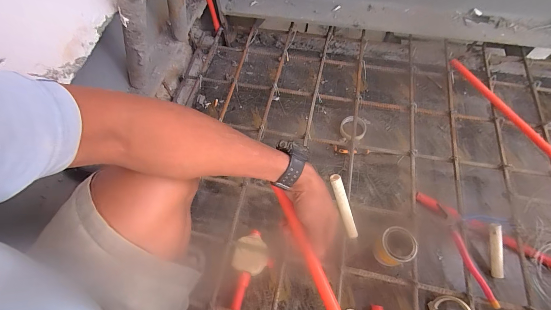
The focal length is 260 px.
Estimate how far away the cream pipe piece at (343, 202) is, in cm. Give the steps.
Edges: (334, 174), (353, 239)
Actual size: about 16.2 cm
Size in the image = sqrt((353 - 334)^2 + (239 - 174)^2) = 68 px
Depth = focal length * actual size / size in the image = 260 * 16.2 / 68 = 61.9 cm
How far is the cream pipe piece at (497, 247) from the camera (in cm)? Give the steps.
Edges: (495, 223), (497, 278)
Actual size: about 13.8 cm
Size in the image = sqrt((497 - 495)^2 + (278 - 223)^2) = 55 px
Depth = focal length * actual size / size in the image = 260 * 13.8 / 55 = 65.2 cm
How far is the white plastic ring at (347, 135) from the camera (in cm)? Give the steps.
Edges: (339, 128), (367, 128)
Actual size: about 9.3 cm
Size in the image = 367 - 339 = 28 px
Depth = focal length * actual size / size in the image = 260 * 9.3 / 28 = 86.4 cm
